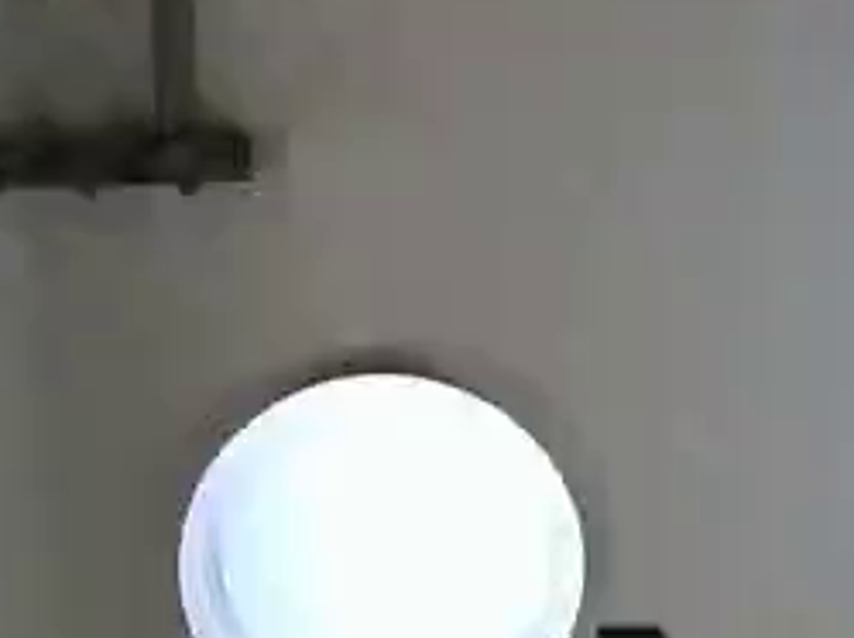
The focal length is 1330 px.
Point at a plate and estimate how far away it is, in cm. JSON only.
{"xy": [382, 560], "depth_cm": 62.3}
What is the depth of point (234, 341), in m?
0.61
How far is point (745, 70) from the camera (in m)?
0.59
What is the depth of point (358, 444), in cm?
61.6
